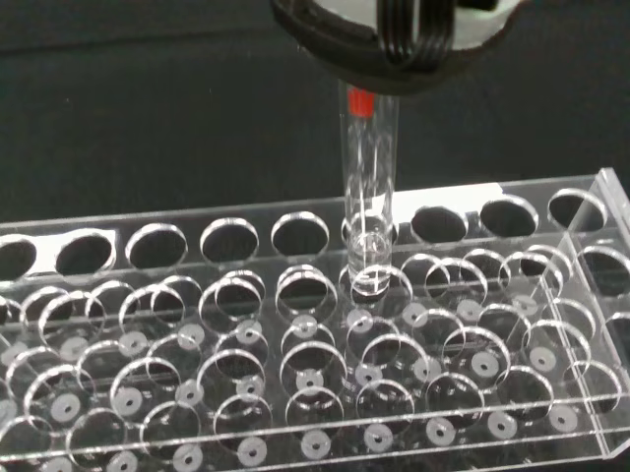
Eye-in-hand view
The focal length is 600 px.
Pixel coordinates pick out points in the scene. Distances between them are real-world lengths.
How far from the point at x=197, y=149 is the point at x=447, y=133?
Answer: 13.6 cm.
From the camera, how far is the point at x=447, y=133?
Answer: 32.9 cm.
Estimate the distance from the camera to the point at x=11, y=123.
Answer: 33.4 cm.
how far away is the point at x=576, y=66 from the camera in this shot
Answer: 36.1 cm.
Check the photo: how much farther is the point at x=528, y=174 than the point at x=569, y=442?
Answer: 8.1 cm.
